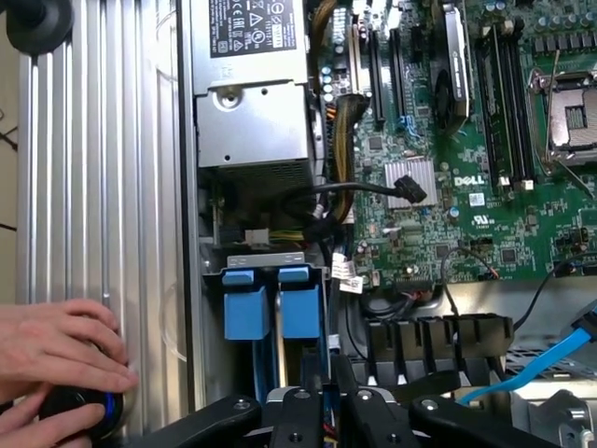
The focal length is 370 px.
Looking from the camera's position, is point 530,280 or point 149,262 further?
point 149,262

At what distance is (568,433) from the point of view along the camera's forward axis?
203 millimetres

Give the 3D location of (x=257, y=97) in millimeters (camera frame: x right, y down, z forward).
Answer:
(-23, -76, 212)

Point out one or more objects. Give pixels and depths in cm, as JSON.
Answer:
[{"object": "power supply", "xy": [250, 83], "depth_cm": 21.2}, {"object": "round black knob", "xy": [76, 399], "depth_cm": 32.8}]

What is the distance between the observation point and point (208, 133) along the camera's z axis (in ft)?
0.695

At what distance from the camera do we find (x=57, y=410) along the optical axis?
1.073 feet

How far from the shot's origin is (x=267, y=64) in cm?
21.1

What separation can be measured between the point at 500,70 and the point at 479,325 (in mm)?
222

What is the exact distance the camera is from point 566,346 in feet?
0.697

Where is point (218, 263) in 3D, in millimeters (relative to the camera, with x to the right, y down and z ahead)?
(-48, 22, 225)

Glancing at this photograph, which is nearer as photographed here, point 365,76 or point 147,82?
point 365,76

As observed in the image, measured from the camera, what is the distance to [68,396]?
328 millimetres

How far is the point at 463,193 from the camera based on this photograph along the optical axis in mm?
342

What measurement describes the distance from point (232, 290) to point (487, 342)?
0.182 metres

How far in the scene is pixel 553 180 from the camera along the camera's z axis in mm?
336

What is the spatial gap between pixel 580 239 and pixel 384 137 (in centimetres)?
19.5

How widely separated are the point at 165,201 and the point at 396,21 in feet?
0.983

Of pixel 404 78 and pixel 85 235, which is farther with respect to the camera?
pixel 85 235
